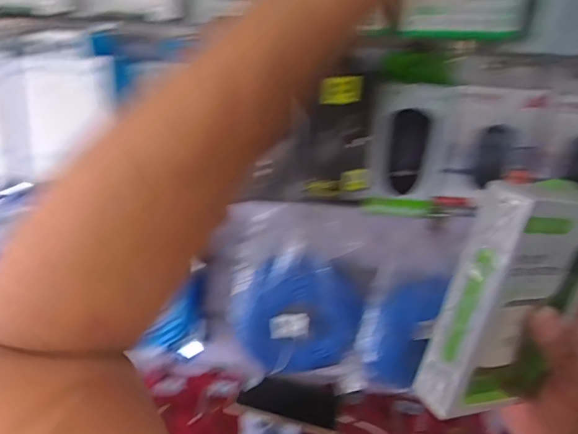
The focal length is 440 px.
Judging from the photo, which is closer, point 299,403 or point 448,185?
point 448,185

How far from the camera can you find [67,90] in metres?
0.46

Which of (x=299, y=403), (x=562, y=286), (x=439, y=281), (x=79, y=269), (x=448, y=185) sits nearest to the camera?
(x=79, y=269)

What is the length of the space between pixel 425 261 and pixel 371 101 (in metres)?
0.23

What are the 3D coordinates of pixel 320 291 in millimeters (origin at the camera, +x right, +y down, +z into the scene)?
(42, 100, 591)

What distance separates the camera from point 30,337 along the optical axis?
194 millimetres

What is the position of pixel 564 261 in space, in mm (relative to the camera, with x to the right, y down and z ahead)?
(179, 29, 285)

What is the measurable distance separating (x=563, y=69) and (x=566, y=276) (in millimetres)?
292

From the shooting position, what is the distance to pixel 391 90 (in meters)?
0.47

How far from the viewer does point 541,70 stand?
46.3cm

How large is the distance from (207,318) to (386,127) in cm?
38.6

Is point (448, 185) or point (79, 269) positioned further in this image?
point (448, 185)

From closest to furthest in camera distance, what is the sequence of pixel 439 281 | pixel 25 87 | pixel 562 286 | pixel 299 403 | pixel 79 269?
pixel 79 269
pixel 562 286
pixel 25 87
pixel 439 281
pixel 299 403

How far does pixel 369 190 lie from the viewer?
50.0cm

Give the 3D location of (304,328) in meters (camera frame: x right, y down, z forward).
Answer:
(0.021, 0.149, 0.591)

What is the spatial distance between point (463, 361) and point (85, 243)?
0.811 feet

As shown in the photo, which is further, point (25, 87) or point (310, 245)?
point (310, 245)

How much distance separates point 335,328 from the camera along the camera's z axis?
0.60 meters

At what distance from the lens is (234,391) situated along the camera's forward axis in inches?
27.41

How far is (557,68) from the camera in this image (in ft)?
1.54

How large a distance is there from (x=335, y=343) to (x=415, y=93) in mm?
338

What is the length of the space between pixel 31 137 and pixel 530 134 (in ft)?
1.78

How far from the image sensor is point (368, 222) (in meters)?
0.55
